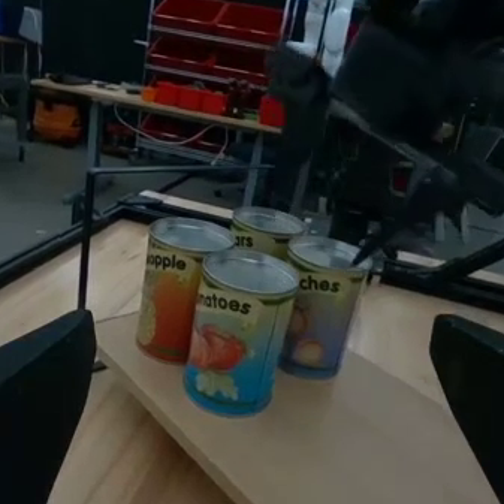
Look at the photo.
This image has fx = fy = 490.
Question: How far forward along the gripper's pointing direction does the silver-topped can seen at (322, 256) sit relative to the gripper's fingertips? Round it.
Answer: approx. 25 cm

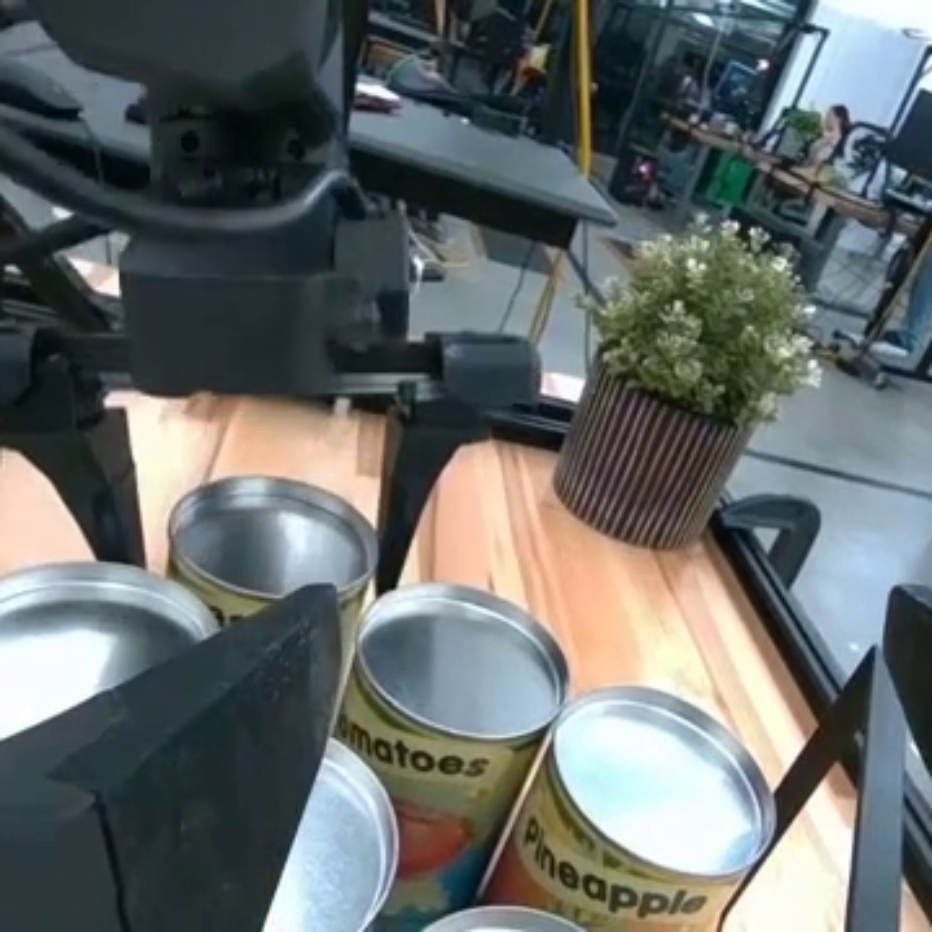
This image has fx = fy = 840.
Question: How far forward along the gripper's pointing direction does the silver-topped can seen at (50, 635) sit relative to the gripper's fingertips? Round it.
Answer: approx. 9 cm

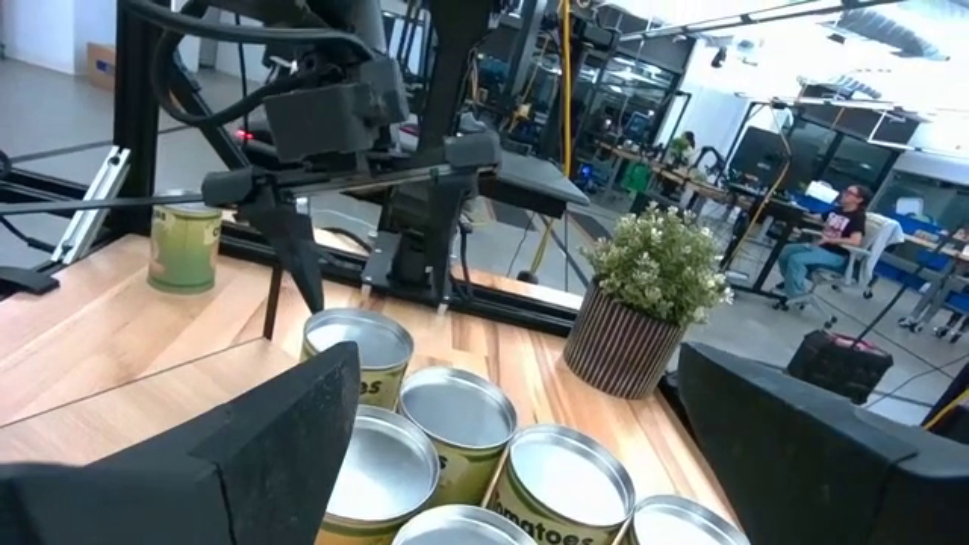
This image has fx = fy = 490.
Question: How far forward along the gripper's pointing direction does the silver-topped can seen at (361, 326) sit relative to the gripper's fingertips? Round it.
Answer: approx. 19 cm

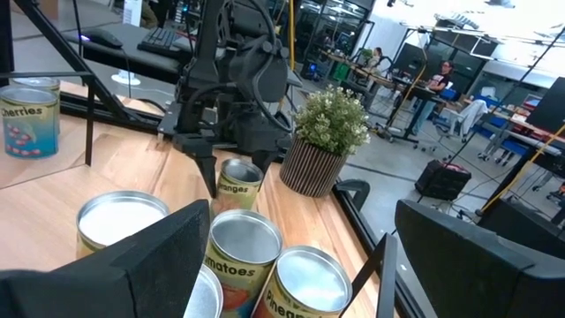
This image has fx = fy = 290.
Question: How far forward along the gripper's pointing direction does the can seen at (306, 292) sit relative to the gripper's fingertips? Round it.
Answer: approx. 8 cm

